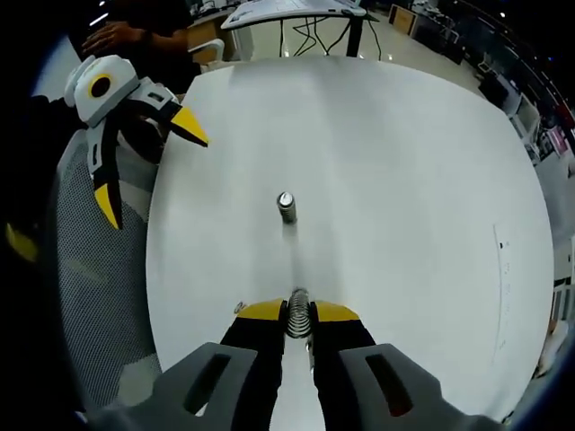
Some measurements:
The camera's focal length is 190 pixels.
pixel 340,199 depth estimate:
8.7 in
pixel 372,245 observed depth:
8.0 in
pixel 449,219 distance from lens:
8.2 in
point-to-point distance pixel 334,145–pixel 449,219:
7.9 in
